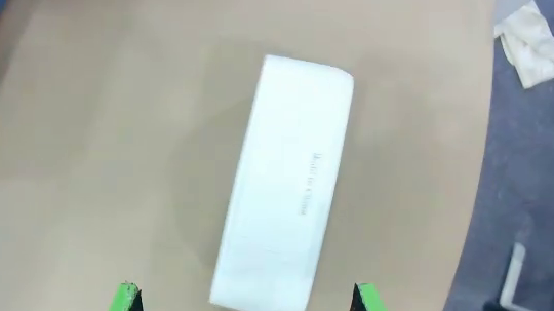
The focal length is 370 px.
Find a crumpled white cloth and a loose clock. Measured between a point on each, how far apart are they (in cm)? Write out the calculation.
Crumpled white cloth: pixel (529, 17), depth ≈ 99.8 cm
Loose clock: pixel (284, 187), depth ≈ 17.6 cm
Offset in the image plane ≈ 135.1 cm
Depth offset = 99.8 - 17.6 = 82.2 cm
Total distance = √(offset in the image plane² + depth offset²) = √(135.1² + 82.2²) = 158.1 cm
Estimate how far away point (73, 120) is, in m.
0.25
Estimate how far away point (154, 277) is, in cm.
25.0
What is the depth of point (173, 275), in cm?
25.0
